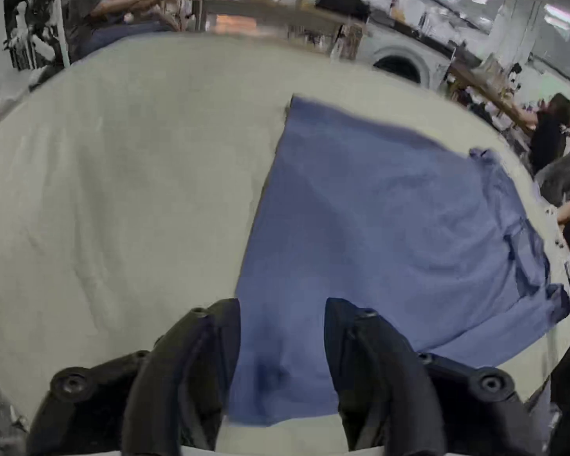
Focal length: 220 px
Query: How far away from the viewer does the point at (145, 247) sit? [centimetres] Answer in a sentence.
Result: The picture puts the point at (145, 247) at a depth of 17.8 cm.
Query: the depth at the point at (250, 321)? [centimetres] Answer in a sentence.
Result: The camera is separated from the point at (250, 321) by 16.7 cm.
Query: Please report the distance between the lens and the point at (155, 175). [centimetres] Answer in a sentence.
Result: Measured from the camera, the point at (155, 175) is 21.8 cm away.
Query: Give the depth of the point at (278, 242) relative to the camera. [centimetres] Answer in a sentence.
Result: Looking through the camera, the point at (278, 242) is about 20.8 cm away.
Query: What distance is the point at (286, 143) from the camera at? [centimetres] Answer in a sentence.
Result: The distance from the camera to the point at (286, 143) is 28.5 cm.
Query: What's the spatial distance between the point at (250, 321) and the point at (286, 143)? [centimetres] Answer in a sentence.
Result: The estimated distance from the point at (286, 143) to the point at (250, 321) is 22.3 cm.
